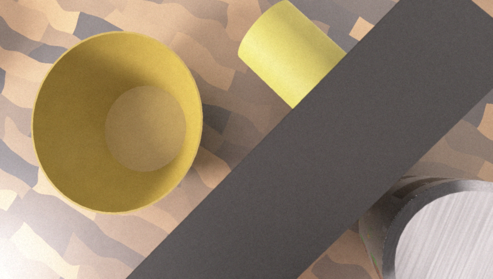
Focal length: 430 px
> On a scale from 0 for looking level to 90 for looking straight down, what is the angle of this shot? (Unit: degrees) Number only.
79
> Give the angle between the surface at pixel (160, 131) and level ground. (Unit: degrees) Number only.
0
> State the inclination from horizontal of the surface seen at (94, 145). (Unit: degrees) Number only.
57
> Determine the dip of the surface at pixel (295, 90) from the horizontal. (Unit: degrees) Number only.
42
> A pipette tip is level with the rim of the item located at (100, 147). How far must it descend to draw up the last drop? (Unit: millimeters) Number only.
47
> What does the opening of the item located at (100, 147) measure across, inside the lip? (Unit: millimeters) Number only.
111
